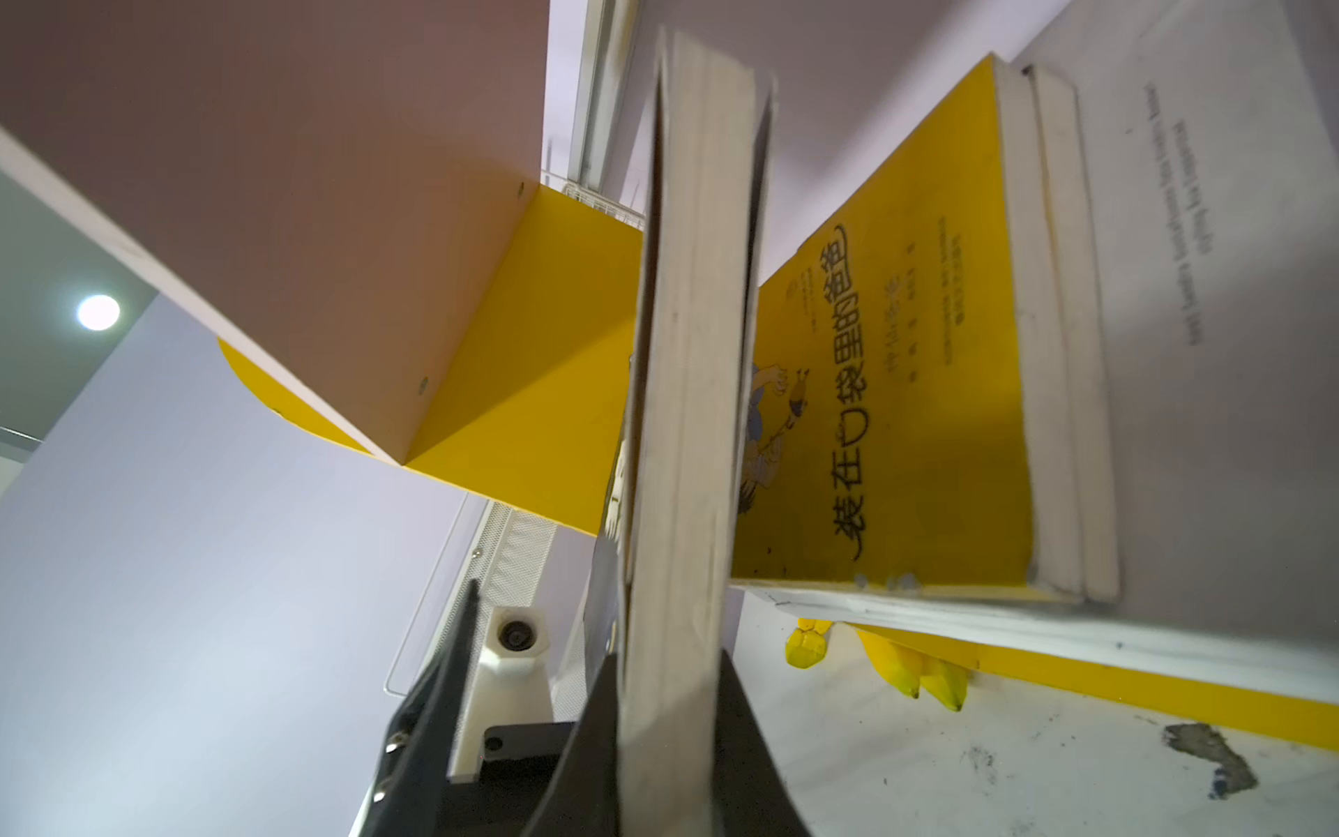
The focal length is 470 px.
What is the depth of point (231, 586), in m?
0.59
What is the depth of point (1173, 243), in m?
0.11
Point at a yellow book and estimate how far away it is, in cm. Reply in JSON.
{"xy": [909, 483], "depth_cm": 12.8}
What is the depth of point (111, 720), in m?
0.53
